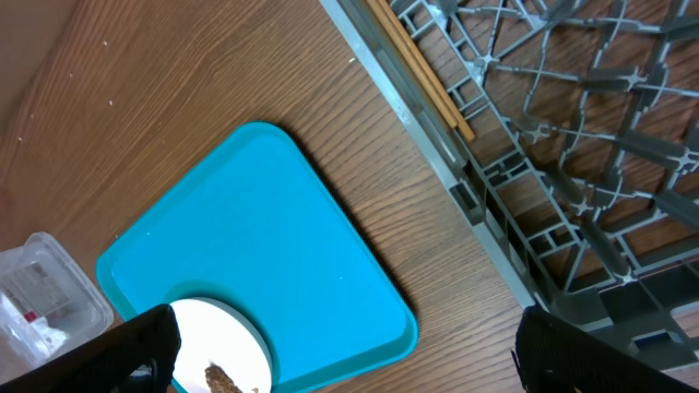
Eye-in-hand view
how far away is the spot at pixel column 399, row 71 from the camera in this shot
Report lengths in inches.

Around 9.9 in.

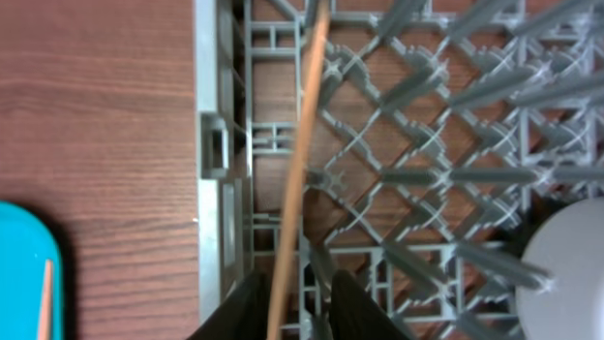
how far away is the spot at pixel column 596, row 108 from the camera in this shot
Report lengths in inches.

Around 9.6 in.

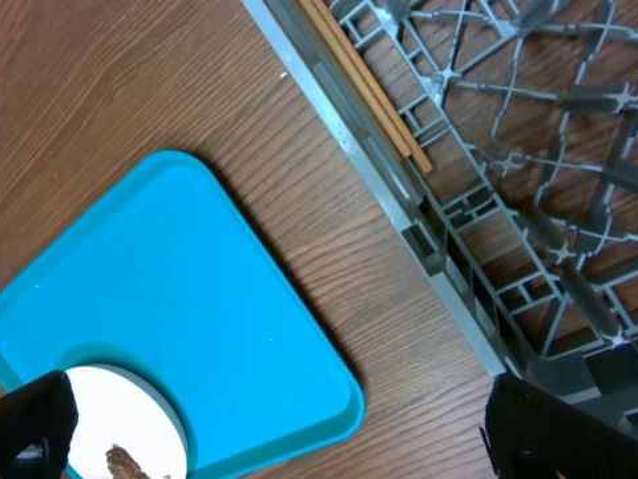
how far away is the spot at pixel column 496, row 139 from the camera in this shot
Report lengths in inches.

Around 11.7 in.

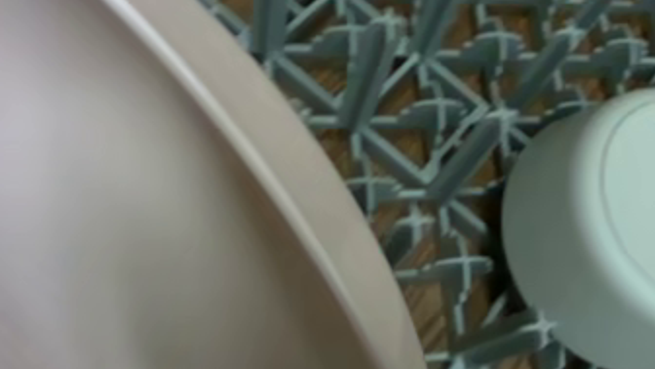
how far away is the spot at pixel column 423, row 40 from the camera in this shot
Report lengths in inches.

Around 12.2 in.

